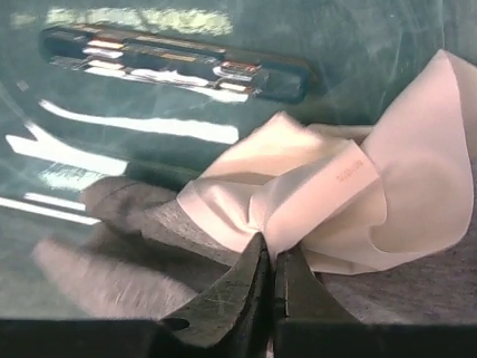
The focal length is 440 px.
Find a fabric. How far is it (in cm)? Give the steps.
Pixel: (376, 199)
Edges: (386, 110), (441, 249)
Size in pixels = sqrt((441 - 386)**2 + (249 - 110)**2) = 149 px
Physical size ~ 5.0 cm
Depth = focal length * physical size / size in pixels = 440 * 5.0 / 149 = 14.8 cm
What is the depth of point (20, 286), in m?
0.238
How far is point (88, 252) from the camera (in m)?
0.180
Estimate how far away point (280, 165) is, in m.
0.162
